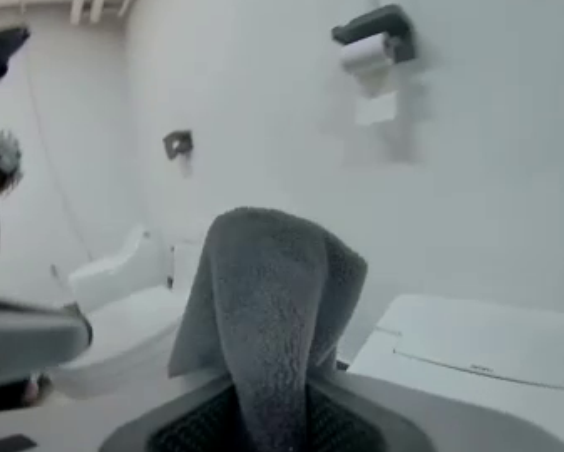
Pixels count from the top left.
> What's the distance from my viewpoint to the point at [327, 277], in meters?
0.108
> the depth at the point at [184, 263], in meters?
0.864
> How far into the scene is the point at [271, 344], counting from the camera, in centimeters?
8.5
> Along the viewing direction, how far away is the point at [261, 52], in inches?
31.2
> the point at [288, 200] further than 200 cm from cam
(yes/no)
no
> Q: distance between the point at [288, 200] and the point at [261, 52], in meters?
0.524
